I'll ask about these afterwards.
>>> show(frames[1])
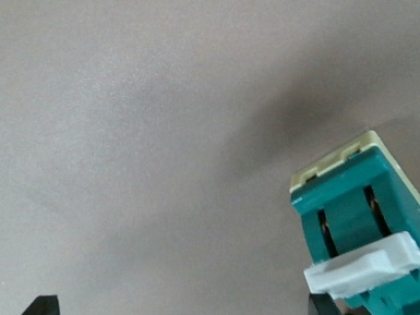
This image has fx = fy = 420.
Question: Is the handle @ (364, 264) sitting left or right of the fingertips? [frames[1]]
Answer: right

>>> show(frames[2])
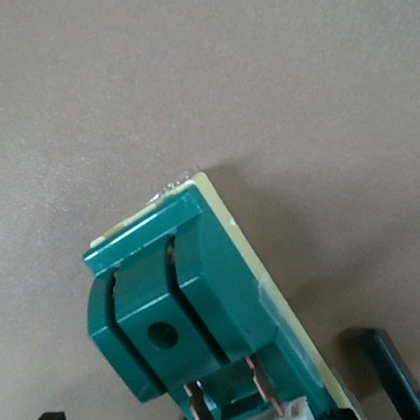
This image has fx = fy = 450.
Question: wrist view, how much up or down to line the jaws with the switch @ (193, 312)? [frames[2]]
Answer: up by 5.0 cm

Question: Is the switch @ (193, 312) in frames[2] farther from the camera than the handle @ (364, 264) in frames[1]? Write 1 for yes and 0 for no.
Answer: 0

